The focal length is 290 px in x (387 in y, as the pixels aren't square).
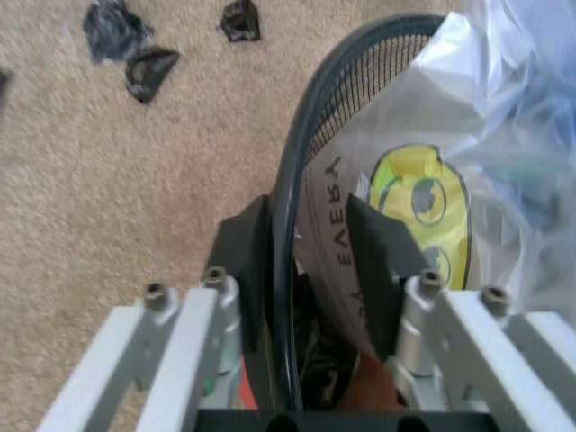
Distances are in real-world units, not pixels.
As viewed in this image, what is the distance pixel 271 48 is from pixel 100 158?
0.828 feet

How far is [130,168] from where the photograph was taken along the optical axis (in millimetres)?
326

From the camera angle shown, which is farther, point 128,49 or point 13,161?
point 128,49

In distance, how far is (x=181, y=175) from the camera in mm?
346

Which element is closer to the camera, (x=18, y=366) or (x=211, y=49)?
(x=18, y=366)

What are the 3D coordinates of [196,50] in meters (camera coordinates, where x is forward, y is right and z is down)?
(0.380, -0.119, -0.164)

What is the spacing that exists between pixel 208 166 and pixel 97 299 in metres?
0.16

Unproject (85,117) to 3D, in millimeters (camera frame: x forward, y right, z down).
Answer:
(317, -223, -83)

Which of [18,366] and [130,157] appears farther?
[130,157]

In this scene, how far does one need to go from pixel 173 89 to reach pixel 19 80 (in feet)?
0.49

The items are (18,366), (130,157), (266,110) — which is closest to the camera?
(18,366)

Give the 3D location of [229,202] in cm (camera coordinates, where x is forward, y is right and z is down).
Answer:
(36.1, -7.1, -1.4)

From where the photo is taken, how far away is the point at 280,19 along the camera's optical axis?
0.44 m

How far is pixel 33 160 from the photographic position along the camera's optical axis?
290mm

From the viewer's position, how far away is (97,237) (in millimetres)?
301

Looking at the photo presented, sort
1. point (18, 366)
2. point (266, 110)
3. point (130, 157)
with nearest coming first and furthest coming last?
point (18, 366) → point (130, 157) → point (266, 110)

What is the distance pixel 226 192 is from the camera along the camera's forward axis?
363 mm

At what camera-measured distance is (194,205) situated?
346 mm

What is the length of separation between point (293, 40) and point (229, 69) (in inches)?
4.53

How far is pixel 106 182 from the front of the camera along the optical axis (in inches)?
12.36

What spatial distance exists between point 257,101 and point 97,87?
0.626 feet

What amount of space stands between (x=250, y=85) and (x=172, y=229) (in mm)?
182

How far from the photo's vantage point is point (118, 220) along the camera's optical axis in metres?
0.31
